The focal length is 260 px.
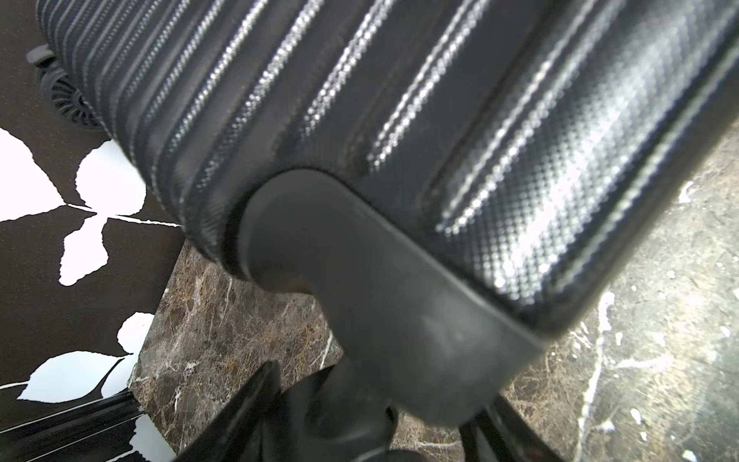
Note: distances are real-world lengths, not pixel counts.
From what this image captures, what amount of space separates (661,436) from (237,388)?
1.341ft

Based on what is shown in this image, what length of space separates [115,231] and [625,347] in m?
0.576

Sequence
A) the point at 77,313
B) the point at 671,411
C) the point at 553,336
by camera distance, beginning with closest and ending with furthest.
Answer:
1. the point at 553,336
2. the point at 671,411
3. the point at 77,313

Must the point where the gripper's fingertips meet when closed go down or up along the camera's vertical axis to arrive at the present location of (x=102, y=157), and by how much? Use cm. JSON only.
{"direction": "up", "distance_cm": 12.9}

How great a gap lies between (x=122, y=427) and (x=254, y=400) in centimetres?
55.3

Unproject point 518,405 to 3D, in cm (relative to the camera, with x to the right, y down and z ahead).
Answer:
(12.9, 14.1, 21.6)

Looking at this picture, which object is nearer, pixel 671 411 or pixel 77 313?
pixel 671 411

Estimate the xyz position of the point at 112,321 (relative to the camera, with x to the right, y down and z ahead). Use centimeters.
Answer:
(-38.0, 13.6, 38.9)

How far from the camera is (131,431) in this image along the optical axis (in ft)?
1.350

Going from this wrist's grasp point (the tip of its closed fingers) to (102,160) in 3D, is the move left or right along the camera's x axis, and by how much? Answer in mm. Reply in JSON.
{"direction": "left", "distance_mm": 329}

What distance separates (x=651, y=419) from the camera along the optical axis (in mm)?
185

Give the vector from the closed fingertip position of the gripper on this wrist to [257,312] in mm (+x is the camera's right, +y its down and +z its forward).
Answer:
(-142, 58, 248)

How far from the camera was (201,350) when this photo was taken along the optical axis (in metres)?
0.374

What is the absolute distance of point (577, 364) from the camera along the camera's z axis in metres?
0.205

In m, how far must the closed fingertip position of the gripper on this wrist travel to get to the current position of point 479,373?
0.062

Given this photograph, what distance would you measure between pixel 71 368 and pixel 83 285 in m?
0.118

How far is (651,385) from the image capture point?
0.615 ft

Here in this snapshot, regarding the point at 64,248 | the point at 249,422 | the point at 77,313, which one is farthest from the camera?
the point at 77,313

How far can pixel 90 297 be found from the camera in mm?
359

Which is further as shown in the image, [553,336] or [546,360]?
[546,360]

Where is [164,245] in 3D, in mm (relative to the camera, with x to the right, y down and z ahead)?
(-321, 31, 415)

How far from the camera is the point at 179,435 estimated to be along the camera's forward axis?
36.3 centimetres

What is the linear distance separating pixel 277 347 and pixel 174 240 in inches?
10.09

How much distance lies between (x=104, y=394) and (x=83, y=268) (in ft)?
0.687

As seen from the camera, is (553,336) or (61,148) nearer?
(553,336)

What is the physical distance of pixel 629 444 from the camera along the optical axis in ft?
0.614

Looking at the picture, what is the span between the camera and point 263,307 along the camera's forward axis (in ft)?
1.115
